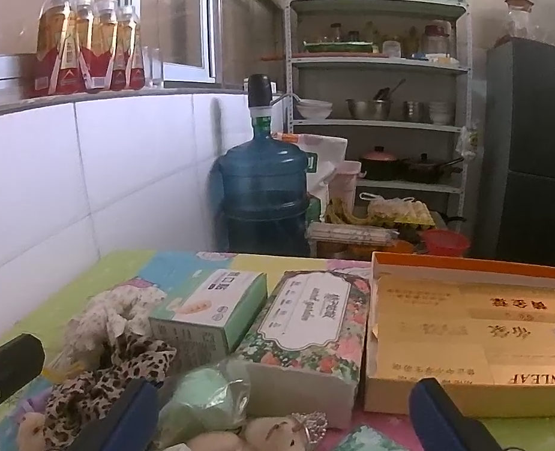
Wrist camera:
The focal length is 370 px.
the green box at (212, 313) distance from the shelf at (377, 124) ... 1.9 m.
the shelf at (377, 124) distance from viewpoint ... 1.9 m.
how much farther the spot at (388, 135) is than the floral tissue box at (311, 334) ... 1.9 m.
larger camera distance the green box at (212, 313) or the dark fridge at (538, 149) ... The dark fridge.
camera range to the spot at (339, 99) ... 2.2 m.
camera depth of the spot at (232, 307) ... 0.3 m.
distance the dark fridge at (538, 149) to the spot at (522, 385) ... 1.9 m.
